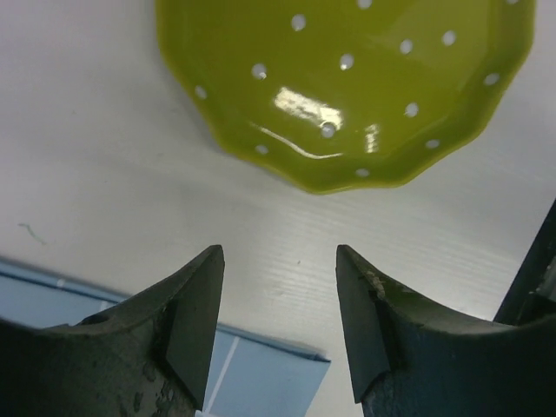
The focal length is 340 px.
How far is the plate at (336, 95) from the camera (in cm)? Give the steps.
Actual size ≈ 16.5 cm
Edges: (190, 96), (501, 96)
Size in the image = 501 − 190 = 311 px
Depth = focal length × actual size / size in the image = 340 × 16.5 / 311 = 18.0 cm
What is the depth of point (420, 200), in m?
0.213
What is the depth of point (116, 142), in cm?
17.9
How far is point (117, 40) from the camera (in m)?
0.168
